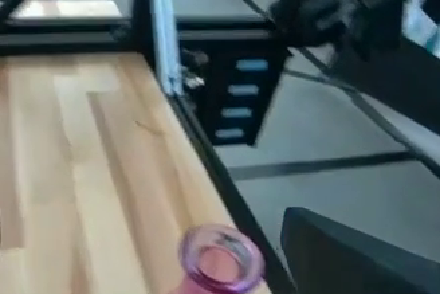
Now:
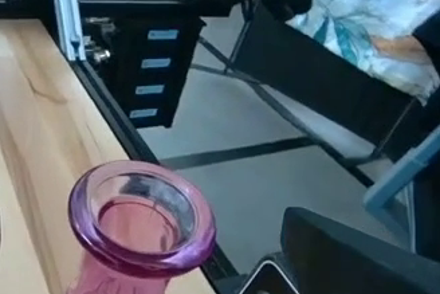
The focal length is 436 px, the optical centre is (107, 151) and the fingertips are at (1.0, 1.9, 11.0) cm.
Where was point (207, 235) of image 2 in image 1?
[255, 275]
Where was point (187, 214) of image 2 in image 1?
[248, 261]
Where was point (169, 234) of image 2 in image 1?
[236, 271]
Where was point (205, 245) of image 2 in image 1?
[252, 280]
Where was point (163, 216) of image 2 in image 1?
[235, 260]
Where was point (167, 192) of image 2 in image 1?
[239, 248]
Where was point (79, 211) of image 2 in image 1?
[188, 251]
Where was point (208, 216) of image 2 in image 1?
[260, 263]
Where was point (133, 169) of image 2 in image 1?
[223, 230]
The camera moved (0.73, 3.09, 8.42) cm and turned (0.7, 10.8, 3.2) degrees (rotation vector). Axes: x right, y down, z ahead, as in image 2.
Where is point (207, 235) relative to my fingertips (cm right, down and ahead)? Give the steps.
Same point in image 1: (255, 275)
Lens distortion: small
Without the rotation = (255, 275) rotated by (-0.7, -10.8, -3.2) degrees = (175, 269)
Disparity in y = 269 - 235 = 34 px
Pixels from centre = 269 - 151 = 118 px
Depth = (focal length · move down - pixels from centre · move ahead) / disparity = (436 · 3.09 - 118 · 8.42) / 34 = (1347.24 - 993.56) / 34 = 353.68 / 34 = 10.4 cm
Right of the camera = (x - centre x) · depth / focal length = (207 - 107) · 10.4 / 436 = 2.4 cm
Down from the camera = (y - centre y) · depth / focal length = (235 - 151) · 10.4 / 436 = 2.0 cm
From the fingertips = (right, down, depth) - fingertips = (2.4, 2.0, 10.4) - (1.0, 1.9, 11.0) = (1.4, 0.1, -0.6) cm
Would closing now pinch that exact spot? yes
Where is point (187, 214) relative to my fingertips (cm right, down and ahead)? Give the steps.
Same point in image 1: (248, 261)
Lens distortion: small
Without the rotation = (248, 261) rotated by (-0.7, -10.8, -3.2) degrees = (168, 256)
Disparity in y = 256 - 214 = 42 px
Pixels from centre = 256 - 151 = 105 px
Depth = (focal length · move down - pixels from centre · move ahead) / disparity = (436 · 3.09 - 105 · 8.42) / 42 = (1347.24 - 884.1) / 42 = 463.14 / 42 = 11.0 cm
Right of the camera = (x - centre x) · depth / focal length = (187 - 107) · 11.0 / 436 = 2.0 cm
Down from the camera = (y - centre y) · depth / focal length = (214 - 151) · 11.0 / 436 = 1.6 cm
From the fingertips = (right, down, depth) - fingertips = (2.0, 1.6, 11.0) - (1.0, 1.9, 11.0) = (1.0, -0.3, 0.0) cm
Would closing now pinch that exact spot? yes
